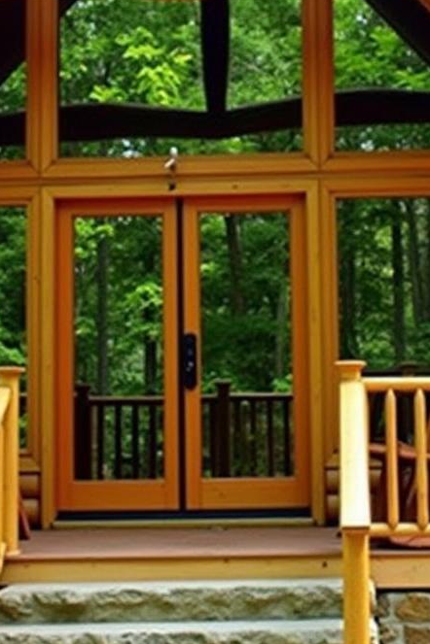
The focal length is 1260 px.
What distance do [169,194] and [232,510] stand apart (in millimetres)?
1949

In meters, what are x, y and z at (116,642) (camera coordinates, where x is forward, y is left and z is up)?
(5.78, 0.44, -1.43)

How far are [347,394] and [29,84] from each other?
3170mm

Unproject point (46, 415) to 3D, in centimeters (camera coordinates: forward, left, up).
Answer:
(767, 102, -56)

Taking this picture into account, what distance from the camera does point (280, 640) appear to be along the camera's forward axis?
571 centimetres

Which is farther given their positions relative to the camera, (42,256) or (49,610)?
(42,256)

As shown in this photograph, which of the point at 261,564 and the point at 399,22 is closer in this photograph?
the point at 261,564

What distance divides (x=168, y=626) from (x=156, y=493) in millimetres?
1895

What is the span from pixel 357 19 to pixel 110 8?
155 cm

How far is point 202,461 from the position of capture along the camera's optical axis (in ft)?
25.3

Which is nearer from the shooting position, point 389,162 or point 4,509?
point 4,509

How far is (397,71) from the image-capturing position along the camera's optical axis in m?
7.66

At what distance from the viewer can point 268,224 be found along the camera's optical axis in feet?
25.5

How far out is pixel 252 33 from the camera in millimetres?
7779

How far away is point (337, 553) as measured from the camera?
6.19 m

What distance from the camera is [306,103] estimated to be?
25.1 feet

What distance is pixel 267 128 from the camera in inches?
303

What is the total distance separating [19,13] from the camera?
25.8 feet

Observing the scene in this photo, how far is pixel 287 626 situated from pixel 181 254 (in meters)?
2.70

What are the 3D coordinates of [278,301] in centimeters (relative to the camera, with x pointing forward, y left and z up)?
(771, -39, 13)

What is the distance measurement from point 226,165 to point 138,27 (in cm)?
106
